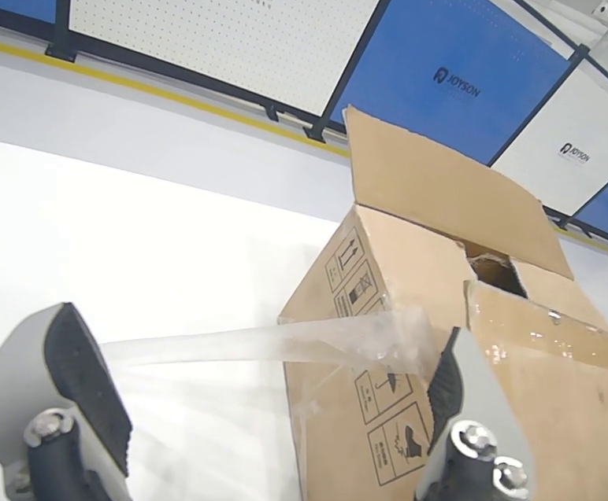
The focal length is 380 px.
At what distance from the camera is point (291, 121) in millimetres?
2580

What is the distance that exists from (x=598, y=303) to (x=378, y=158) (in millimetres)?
3306

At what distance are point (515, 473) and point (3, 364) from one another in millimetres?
116

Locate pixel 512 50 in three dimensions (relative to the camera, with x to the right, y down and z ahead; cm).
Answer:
(124.4, -119.5, 251.7)

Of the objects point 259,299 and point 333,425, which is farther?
point 259,299

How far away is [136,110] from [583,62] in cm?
279.7

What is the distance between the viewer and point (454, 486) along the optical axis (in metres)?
0.071

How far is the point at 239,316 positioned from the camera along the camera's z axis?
391mm

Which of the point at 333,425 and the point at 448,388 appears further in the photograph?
the point at 333,425

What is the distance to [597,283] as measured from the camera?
316.6 centimetres

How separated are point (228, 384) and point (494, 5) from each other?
2.706 meters

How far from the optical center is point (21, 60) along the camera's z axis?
1743 mm

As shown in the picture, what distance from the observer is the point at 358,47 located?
7.606 ft

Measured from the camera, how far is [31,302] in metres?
0.293

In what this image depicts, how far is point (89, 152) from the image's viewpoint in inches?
59.44

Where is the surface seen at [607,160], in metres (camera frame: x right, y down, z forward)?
(2.473, -0.729, 3.315)

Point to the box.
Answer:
(509,402)

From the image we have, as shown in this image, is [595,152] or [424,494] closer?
[424,494]
